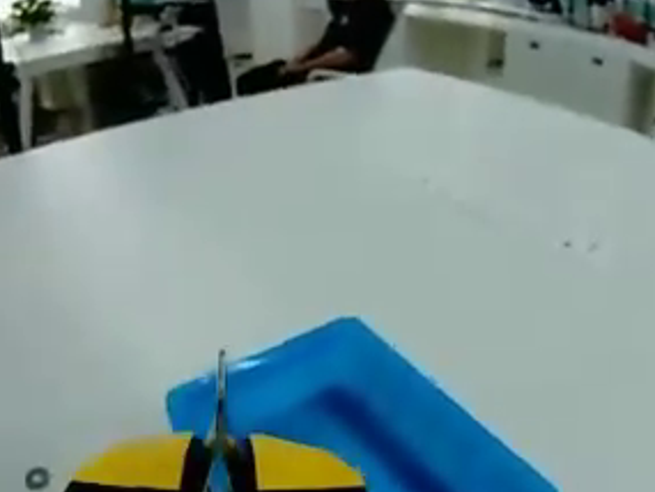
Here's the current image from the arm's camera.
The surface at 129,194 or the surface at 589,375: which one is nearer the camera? surface at 589,375
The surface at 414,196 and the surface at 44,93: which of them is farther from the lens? surface at 44,93
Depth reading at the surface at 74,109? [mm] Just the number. 2583
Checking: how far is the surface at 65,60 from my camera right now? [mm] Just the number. 1764
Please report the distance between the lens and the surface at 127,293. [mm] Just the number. 379
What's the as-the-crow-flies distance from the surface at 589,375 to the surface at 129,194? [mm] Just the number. 510
